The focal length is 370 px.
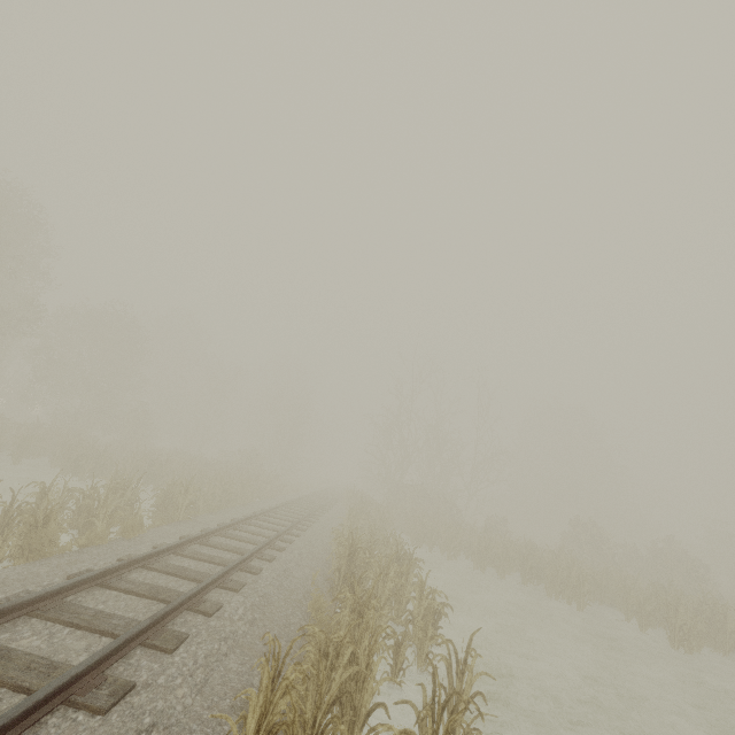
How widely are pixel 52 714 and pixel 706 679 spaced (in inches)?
639

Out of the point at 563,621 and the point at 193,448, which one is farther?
the point at 193,448

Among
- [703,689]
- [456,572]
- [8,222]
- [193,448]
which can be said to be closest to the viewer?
[703,689]

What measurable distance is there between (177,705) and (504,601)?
13.9m

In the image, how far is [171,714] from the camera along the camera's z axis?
151 inches

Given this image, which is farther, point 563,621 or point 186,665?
point 563,621

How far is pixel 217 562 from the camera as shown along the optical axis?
830 cm

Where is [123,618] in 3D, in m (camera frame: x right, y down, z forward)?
(-3.41, 3.50, 5.13)

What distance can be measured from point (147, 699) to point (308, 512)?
14.1 m

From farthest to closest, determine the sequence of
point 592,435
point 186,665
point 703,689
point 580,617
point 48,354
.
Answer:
point 592,435 → point 48,354 → point 580,617 → point 703,689 → point 186,665

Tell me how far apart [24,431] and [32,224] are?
12848 millimetres

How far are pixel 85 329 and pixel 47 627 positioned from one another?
3315cm

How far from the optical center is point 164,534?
10195 mm

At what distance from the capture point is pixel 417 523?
68.6 ft

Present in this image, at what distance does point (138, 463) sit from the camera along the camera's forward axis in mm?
18547

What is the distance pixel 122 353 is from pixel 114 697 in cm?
3323

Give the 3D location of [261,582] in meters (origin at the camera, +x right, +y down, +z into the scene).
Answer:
(-2.28, 4.62, 7.89)

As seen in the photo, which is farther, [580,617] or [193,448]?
[193,448]

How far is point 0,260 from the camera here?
1930 centimetres

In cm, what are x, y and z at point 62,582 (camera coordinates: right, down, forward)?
(-444, 314, 535)
